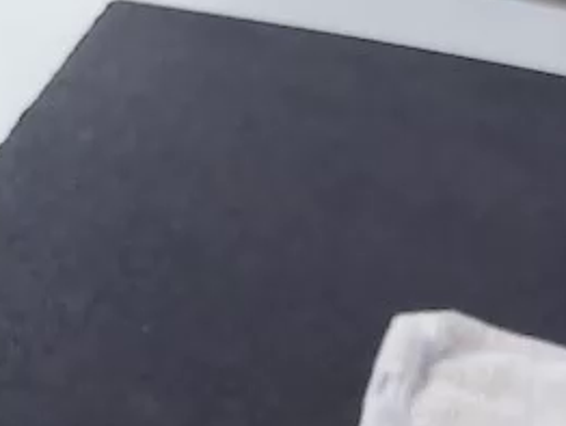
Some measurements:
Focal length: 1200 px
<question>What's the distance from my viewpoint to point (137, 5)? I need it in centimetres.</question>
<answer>It's about 87.7 centimetres away.</answer>
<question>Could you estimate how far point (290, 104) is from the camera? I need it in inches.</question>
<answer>Roughly 28.8 inches.</answer>
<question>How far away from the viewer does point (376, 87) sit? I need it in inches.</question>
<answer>Looks like 30.7 inches.</answer>
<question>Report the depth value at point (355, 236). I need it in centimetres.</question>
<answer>It's about 59.1 centimetres away.</answer>
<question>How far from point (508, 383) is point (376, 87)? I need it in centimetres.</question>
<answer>Roughly 32.8 centimetres in a straight line.</answer>
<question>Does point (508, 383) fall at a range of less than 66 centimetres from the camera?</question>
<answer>Yes.</answer>
